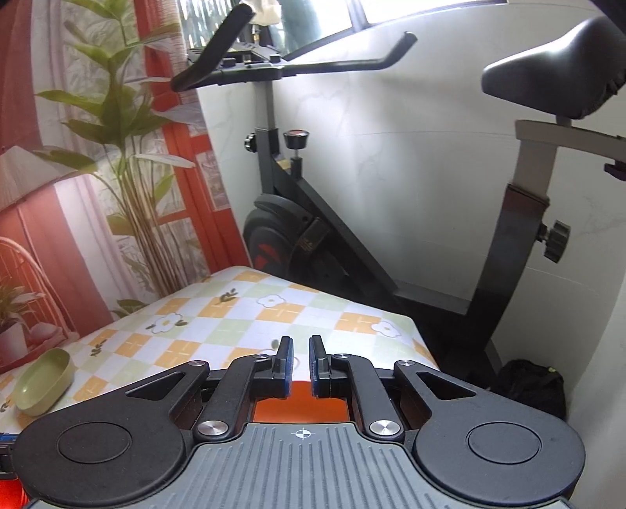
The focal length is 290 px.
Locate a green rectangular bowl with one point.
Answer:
(43,381)

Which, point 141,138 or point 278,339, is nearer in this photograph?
point 278,339

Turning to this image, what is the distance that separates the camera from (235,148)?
0.97 meters

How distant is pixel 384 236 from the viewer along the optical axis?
869mm

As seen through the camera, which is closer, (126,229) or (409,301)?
(409,301)

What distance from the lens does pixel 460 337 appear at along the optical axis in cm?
44.8

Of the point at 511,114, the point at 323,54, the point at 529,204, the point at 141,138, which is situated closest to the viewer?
the point at 529,204

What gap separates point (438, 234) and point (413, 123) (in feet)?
0.98

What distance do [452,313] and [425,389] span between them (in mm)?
457

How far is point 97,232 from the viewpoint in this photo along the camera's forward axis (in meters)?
0.54

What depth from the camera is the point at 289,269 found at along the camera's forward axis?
71.6 cm

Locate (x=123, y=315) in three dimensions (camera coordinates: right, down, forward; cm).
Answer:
(-43.3, 10.4, 62.3)

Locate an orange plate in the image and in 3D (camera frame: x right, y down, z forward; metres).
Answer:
(299, 406), at (0.000, 0.115, 0.235)

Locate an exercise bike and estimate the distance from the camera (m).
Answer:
[313,234], 0.637 m

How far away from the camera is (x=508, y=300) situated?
34.7 cm

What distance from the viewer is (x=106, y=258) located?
1.871 ft

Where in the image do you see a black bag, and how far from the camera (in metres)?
(528, 387), 0.516 metres

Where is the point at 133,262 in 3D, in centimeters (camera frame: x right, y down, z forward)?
(-38.8, -2.5, 60.9)

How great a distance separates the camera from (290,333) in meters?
0.36

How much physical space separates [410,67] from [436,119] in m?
0.14

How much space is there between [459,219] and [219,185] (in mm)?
601
